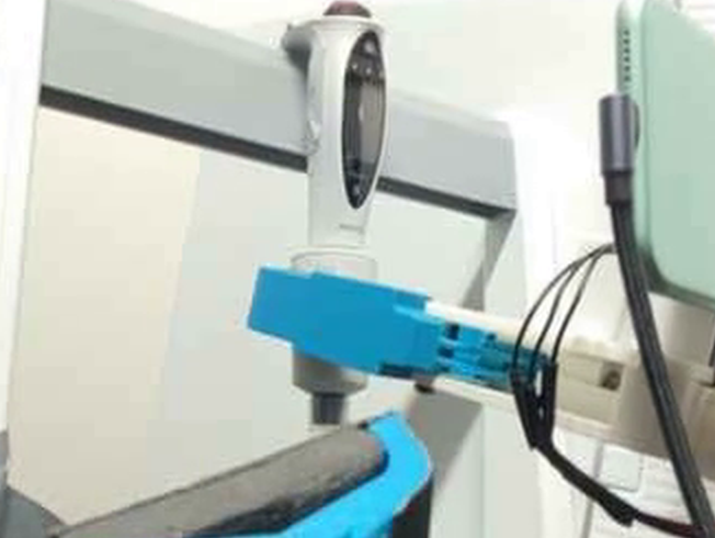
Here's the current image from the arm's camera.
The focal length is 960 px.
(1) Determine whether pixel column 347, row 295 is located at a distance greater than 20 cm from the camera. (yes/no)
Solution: yes
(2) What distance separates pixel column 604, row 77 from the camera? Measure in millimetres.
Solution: roughly 541 mm
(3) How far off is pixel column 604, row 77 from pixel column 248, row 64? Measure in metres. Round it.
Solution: roughly 0.21 m
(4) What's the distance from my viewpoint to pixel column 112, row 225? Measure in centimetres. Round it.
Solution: roughly 93 cm
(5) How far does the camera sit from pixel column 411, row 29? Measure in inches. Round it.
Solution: roughly 25 in
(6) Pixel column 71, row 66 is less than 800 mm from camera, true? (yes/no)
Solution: yes
